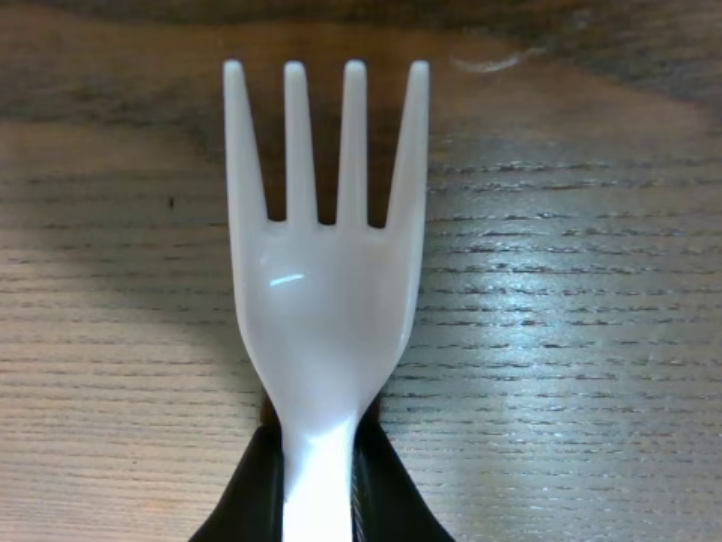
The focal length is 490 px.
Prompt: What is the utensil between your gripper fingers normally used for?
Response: Eating food

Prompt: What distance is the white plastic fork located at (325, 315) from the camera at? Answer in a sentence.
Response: From the look of it, the white plastic fork located at (325, 315) is 0.07 m from the camera.

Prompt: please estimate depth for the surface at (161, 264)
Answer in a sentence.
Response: In this image, the depth of the surface at (161, 264) is roughly 0.07 m.

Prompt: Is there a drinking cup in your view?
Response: No, there isn't.

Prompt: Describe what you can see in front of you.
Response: A white plastic fork lies over a wood-grain surface, with its four tines pointing toward the top of the view. Dark gripper fingers are at the bottom edge, on either side of the fork's handle. The surface is brown at the top and paler below, with a shiny reflection on the right.

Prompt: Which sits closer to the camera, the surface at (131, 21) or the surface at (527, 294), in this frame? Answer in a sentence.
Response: Between the surface at (131, 21) and the surface at (527, 294), the one that comes first in depth is the surface at (131, 21).

